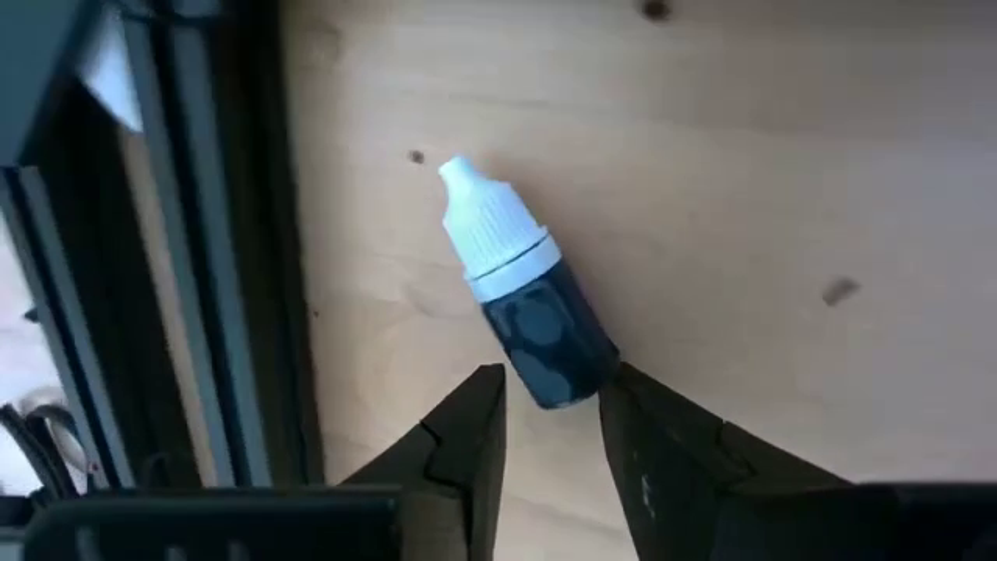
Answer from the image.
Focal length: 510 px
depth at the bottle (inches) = 3.6
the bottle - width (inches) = 0.7
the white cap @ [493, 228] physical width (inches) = 0.5
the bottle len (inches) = 2.0
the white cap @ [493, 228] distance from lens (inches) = 3.5
